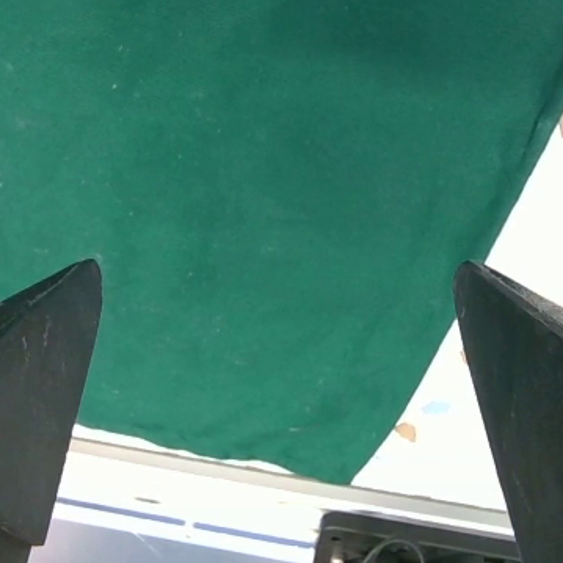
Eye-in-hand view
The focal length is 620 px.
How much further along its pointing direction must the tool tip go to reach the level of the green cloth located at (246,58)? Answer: Moving straight along its axis, the tool tip reaches the level of the green cloth after 6.9 centimeters.
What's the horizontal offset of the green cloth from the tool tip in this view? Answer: Centering the tool tip on the green cloth calls for a sideways translation of 0.9 centimeters to the left.
